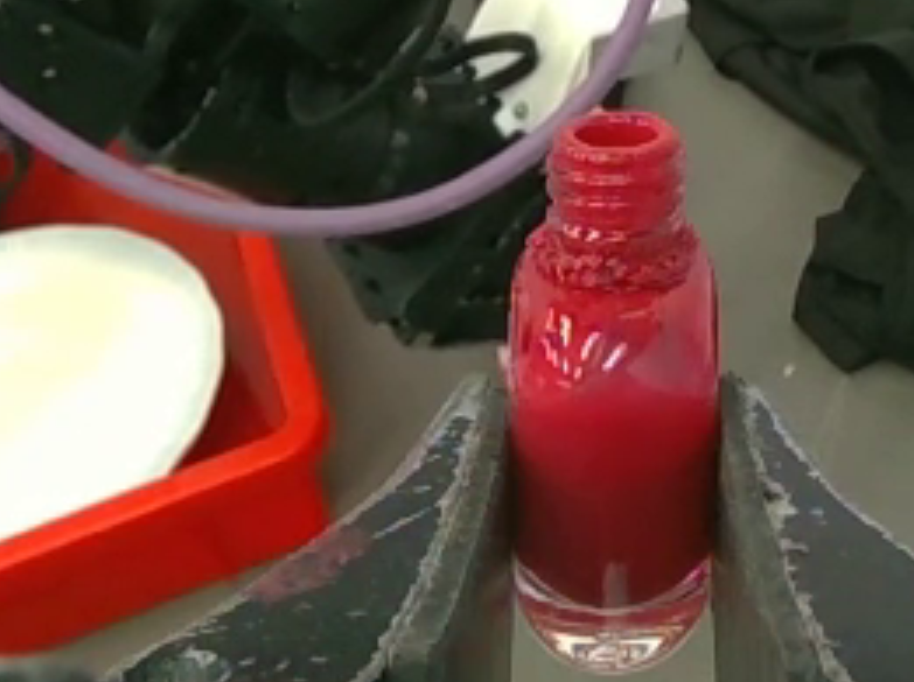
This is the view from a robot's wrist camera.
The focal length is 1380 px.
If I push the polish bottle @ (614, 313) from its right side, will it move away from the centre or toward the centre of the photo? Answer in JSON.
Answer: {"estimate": "toward the centre"}
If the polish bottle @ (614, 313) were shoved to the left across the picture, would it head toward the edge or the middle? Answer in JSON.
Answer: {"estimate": "the middle"}
